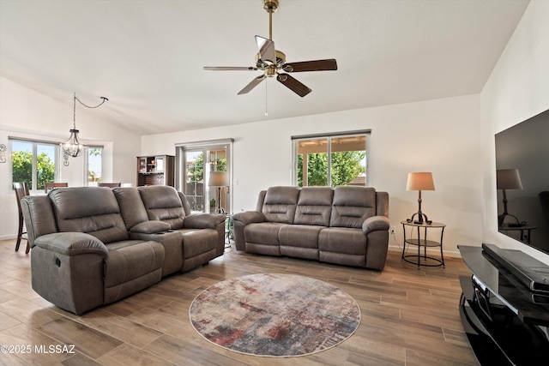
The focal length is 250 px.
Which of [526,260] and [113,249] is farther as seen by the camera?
[113,249]

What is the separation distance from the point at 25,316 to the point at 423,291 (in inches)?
144

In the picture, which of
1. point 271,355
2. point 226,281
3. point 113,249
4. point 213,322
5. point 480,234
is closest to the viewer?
point 271,355

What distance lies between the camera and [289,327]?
196 cm

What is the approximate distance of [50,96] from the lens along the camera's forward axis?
17.5ft

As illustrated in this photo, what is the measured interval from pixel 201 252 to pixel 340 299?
1.82 meters

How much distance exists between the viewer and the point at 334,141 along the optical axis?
4.86 metres

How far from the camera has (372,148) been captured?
4453 mm

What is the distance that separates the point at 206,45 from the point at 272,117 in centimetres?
215

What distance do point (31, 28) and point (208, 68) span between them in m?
2.97

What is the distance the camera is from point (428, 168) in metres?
4.06

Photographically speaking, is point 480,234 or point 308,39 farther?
point 480,234

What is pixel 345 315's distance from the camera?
7.07ft

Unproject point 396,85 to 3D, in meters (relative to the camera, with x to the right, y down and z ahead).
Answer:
(1.80, -1.44, 3.74)

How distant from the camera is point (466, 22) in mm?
2508

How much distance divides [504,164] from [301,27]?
91.0 inches

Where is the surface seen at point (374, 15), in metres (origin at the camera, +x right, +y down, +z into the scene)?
(1.00, -1.68, 2.54)

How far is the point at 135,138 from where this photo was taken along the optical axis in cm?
702

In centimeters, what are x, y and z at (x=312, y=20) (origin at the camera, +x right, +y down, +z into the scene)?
(40, -171, 265)

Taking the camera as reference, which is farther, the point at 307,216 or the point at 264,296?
the point at 307,216

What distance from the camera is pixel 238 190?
5727 mm

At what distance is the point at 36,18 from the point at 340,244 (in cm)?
483

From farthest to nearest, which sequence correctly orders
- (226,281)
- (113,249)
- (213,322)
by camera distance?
1. (226,281)
2. (113,249)
3. (213,322)
